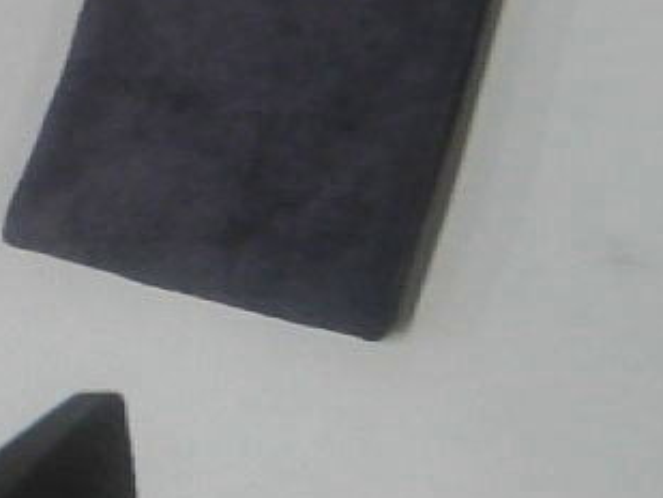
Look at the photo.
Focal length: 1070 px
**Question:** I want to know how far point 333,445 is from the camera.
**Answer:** approx. 15.1in

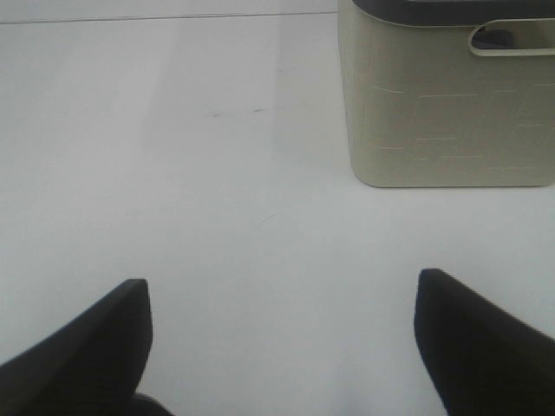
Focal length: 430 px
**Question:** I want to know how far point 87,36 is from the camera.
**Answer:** approx. 27.1in

